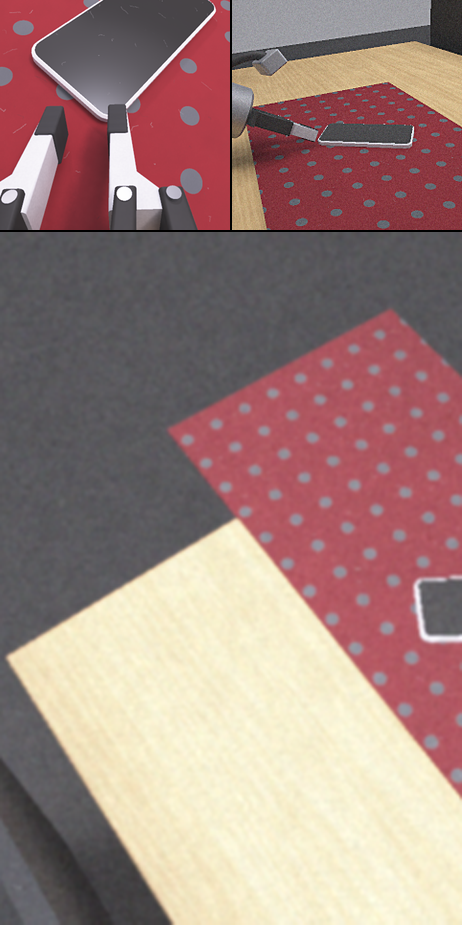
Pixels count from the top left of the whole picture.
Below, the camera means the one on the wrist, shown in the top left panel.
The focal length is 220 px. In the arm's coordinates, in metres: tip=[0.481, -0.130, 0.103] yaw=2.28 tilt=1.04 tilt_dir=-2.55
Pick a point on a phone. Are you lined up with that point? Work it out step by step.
Phone: pixel (123, 40)
Where the gripper would land, going straight down: (85, 129)
Offset right in the image ≈ 0.024 m
Offset up in the image ≈ 0.063 m
Image right, in the arm's axes = (cos(yaw), sin(yaw)) = (cos(2.28), sin(2.28)) = (-0.651, 0.759)
Image up, in the arm's axes = (-sin(yaw), cos(yaw)) = (-0.759, -0.651)
Move = offset right × image right + offset up × image up = 0.024 × (-0.651, 0.759) + 0.063 × (-0.759, -0.651) = (-0.063, -0.023) m
New position = tip + move = (0.481, -0.130) + (-0.063, -0.023) = (0.418, -0.153) m
Length of the move = √((-0.063)² + (-0.023)²) = 0.067 m
Lined up (within 0.02 m)? 0.067 ≥ 0.02, so no
